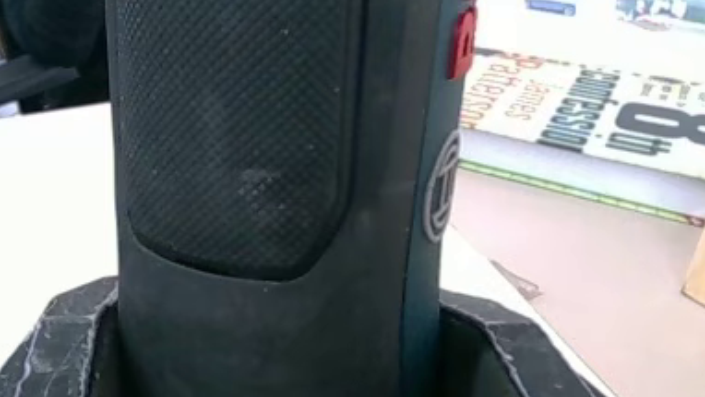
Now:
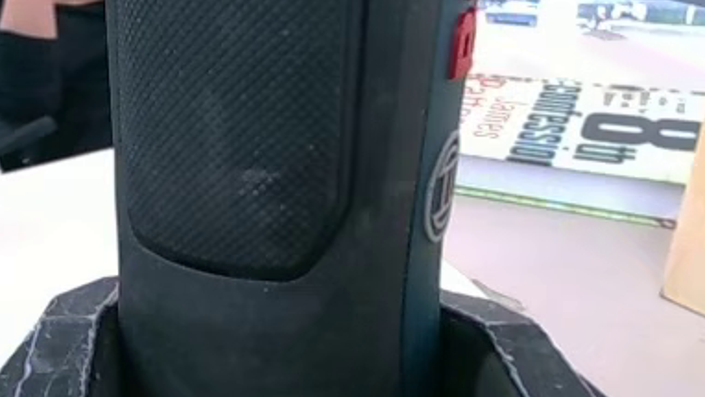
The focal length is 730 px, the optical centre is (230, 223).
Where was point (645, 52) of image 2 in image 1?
[688, 45]
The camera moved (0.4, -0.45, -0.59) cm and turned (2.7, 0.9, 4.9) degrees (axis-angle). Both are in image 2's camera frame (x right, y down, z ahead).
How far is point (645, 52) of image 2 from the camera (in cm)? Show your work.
In image 1: (688, 45)
Lens distortion: small
With the camera's turn undone = (688, 45) rotated by (-2.7, -0.9, -4.9) degrees = (652, 46)
Disparity in x = 652 - 645 = 7 px, too small to triangulate
Depth by eye ~ 74.6 cm
